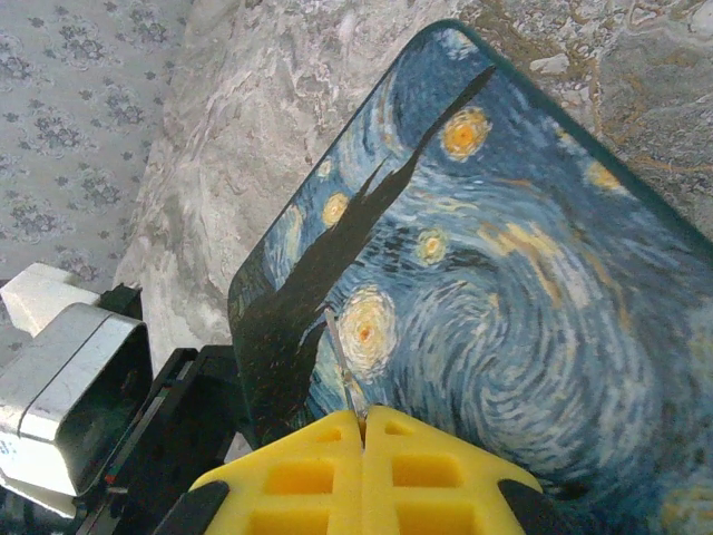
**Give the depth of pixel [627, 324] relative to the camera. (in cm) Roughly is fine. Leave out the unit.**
6

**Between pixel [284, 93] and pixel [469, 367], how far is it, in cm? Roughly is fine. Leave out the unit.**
30

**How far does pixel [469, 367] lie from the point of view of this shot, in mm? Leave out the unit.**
80

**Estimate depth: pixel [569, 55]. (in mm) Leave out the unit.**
165

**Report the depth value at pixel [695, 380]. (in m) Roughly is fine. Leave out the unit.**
0.06

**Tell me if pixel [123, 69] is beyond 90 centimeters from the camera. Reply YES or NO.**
NO

